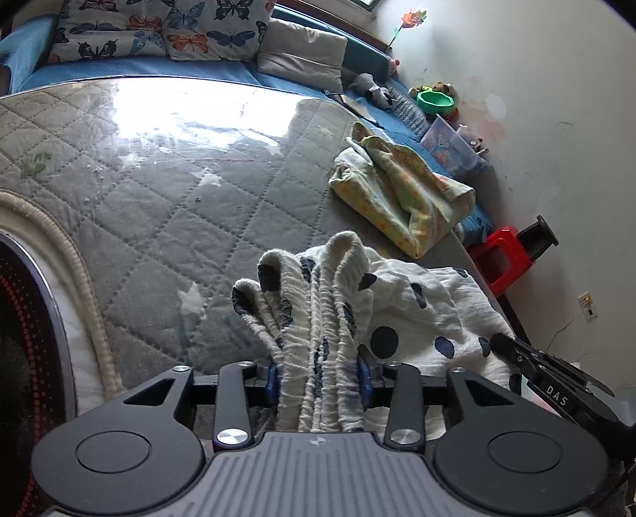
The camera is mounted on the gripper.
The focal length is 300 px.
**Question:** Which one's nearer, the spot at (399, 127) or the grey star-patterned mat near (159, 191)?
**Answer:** The grey star-patterned mat near (159, 191) is the nearer one.

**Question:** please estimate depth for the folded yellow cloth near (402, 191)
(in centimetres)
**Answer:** 33.1 centimetres.

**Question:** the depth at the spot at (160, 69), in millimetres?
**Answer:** Depth: 860 millimetres.

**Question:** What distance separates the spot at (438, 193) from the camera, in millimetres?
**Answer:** About 358 millimetres.

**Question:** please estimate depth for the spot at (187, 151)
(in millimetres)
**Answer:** I'd estimate 236 millimetres.

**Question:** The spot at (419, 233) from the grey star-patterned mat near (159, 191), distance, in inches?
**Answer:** ~10.1 inches

